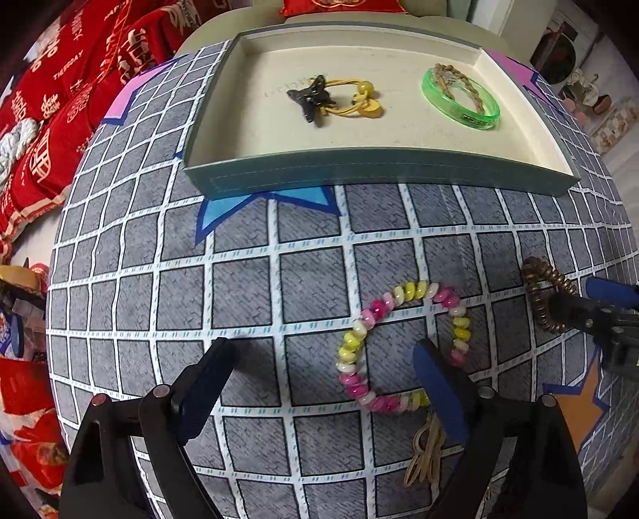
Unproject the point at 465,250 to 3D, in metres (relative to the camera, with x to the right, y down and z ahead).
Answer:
(0.083, -0.013, 0.127)

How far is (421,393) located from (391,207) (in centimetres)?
10.3

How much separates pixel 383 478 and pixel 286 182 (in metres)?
0.176

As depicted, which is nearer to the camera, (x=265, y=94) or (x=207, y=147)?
(x=207, y=147)

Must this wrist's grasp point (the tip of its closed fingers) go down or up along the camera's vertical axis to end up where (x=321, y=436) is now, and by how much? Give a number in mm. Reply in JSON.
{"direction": "down", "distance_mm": 48}

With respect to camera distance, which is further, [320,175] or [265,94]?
[265,94]

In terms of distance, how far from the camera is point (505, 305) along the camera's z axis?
0.388ft

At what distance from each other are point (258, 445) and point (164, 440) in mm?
74

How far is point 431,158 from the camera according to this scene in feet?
0.366

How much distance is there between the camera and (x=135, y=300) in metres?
0.124

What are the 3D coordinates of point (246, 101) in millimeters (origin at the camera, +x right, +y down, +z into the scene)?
(-62, -140, 158)

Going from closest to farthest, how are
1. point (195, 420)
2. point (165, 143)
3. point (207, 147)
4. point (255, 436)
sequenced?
point (195, 420)
point (255, 436)
point (207, 147)
point (165, 143)

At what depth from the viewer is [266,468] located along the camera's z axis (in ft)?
0.330

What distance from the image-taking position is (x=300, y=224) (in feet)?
0.433

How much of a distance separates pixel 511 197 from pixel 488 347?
0.110 metres

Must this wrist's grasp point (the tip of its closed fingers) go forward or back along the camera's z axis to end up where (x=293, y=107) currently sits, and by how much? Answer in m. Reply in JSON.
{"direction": "forward", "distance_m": 0.023}

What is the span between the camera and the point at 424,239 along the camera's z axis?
129 millimetres

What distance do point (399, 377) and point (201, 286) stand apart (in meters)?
0.116

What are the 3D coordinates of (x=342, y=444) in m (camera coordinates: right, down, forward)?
(0.010, 0.088, 0.104)

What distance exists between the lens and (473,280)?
12.3 cm

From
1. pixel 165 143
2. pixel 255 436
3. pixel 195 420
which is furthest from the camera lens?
pixel 165 143

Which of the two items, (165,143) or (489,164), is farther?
(165,143)

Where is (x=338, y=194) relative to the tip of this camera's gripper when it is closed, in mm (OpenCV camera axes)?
(10, -80, 7)

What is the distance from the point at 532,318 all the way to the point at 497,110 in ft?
0.576

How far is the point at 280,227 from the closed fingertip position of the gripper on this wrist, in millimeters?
64

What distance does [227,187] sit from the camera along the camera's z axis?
127mm

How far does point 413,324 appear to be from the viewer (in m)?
0.118
